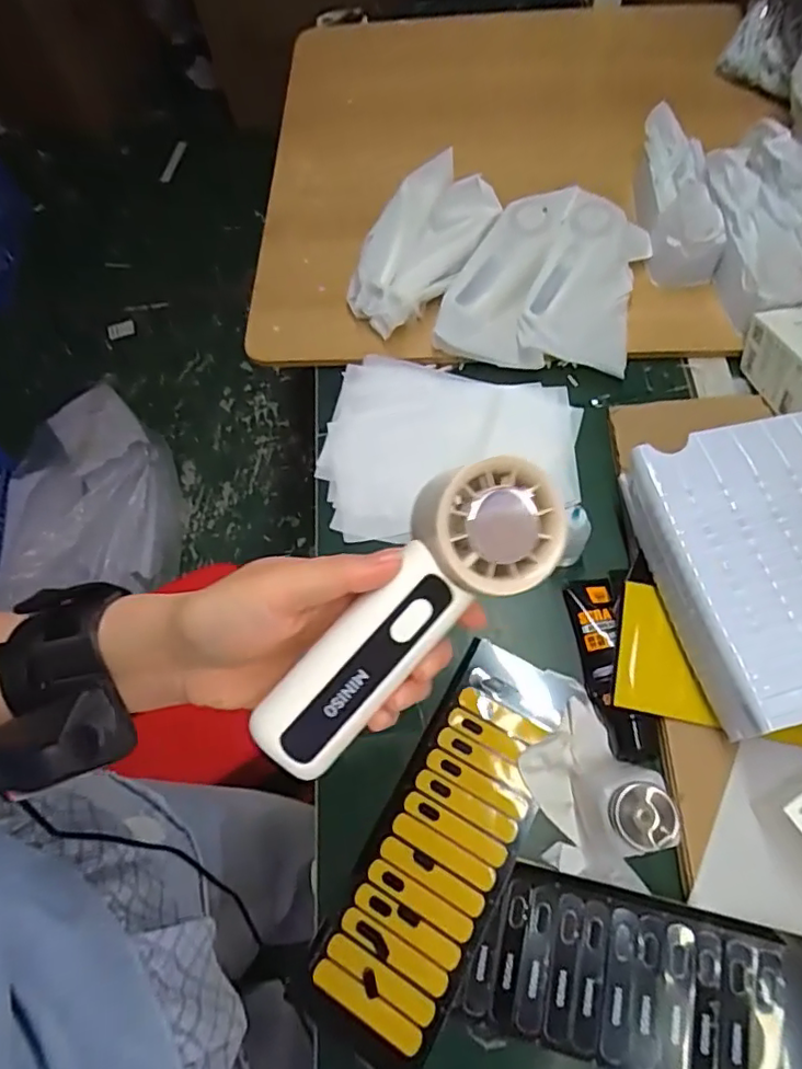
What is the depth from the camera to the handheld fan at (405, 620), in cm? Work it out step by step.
Opposite edges: (254, 739), (549, 479)
Actual span parallel to the image plane ≈ 16.0 cm
Span in the image = √((549 − 254)² + (739 − 479)²) = 393 px
Focal length ≈ 620 px
Depth = focal length × actual span ÷ span in the image = 620 × 16.0 ÷ 393 = 25.2 cm
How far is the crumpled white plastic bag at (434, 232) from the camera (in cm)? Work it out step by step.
Opposite edges: (478, 174), (368, 324)
Actual span parallel to the image plane ≈ 20.7 cm
Span in the image = √((478 − 368)² + (324 − 174)²) = 186 px
Depth = focal length × actual span ÷ span in the image = 620 × 20.7 ÷ 186 = 69.0 cm
